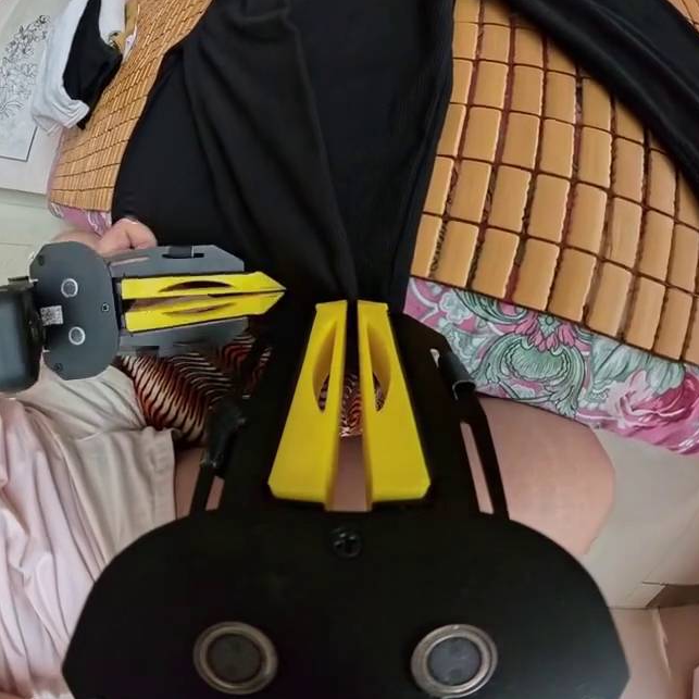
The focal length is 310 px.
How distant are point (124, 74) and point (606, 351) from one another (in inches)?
34.19

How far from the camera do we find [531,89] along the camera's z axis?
0.418ft

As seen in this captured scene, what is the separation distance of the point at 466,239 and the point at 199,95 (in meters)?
0.313

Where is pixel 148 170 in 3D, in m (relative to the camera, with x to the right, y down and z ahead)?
(-0.255, -0.214, 0.288)

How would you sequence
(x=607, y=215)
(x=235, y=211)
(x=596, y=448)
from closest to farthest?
(x=607, y=215) < (x=596, y=448) < (x=235, y=211)

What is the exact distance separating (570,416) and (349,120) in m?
0.261

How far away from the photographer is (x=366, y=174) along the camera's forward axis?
0.571 feet

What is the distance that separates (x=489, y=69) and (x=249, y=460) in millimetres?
250

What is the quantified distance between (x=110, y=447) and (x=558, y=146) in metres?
0.441

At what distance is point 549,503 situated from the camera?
144 mm

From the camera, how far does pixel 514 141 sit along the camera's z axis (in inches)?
5.56

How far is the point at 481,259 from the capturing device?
6.51 inches

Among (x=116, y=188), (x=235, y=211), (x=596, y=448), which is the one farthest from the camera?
(x=116, y=188)

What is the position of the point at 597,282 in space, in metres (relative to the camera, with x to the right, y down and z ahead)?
(0.142, -0.033, 0.137)

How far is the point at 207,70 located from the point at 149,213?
181 millimetres

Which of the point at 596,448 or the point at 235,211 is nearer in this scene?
the point at 596,448

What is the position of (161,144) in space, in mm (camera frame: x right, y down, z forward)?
(-232, -240, 273)

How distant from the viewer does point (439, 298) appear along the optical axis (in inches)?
7.26

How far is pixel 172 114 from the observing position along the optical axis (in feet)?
0.855

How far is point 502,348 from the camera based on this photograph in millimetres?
178

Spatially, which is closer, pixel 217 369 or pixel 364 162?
pixel 364 162

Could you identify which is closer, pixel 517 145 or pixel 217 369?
pixel 517 145

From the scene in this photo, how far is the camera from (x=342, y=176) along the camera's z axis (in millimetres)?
181
